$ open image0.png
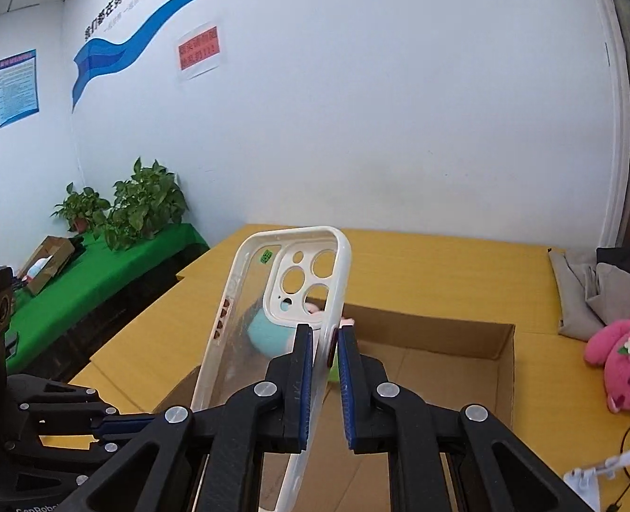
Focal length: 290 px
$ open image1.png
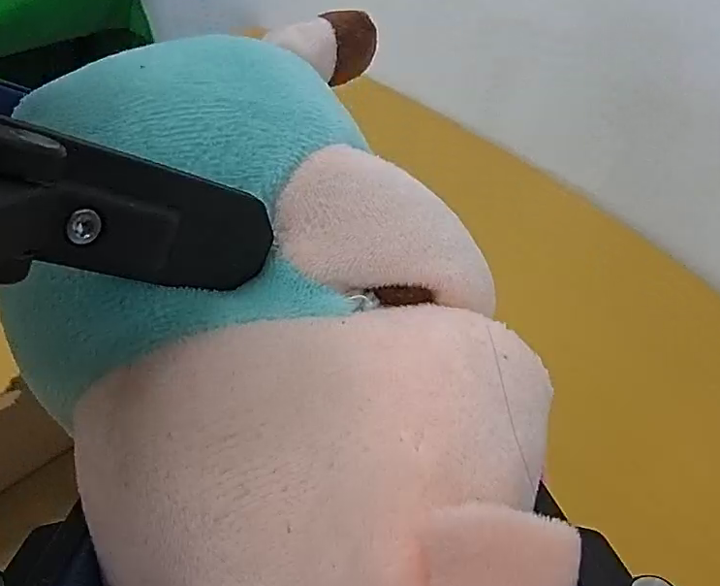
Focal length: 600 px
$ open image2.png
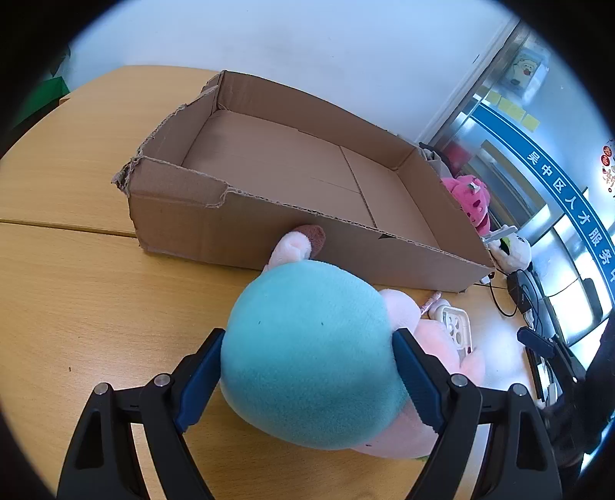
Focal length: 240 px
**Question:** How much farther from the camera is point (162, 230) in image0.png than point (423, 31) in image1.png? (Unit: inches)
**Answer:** 22.5 inches.

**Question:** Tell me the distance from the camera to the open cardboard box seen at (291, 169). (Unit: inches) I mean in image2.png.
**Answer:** ~12.1 inches.

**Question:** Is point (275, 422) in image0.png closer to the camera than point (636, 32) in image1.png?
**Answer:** Yes.

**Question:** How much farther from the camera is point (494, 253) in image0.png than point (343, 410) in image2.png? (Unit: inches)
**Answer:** 23.8 inches.

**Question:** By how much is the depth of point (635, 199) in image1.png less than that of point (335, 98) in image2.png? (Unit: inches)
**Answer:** 4.6 inches.

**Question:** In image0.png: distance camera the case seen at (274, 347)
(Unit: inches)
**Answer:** ~5.6 inches.

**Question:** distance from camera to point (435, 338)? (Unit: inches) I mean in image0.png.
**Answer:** ~16.9 inches.

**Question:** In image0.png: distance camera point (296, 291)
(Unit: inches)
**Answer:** ~6.0 inches.

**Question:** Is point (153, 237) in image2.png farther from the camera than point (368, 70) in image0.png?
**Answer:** No.

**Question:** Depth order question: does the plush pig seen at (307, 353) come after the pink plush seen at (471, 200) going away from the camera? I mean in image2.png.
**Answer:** No.

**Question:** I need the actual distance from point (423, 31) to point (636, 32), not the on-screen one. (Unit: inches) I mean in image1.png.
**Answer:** ~10.7 inches.

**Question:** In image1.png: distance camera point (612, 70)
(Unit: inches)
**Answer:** ~22.8 inches.

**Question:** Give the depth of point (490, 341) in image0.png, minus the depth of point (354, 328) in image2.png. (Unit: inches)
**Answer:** 11.4 inches.

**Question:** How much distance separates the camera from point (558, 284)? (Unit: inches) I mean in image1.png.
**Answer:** ~20.8 inches.

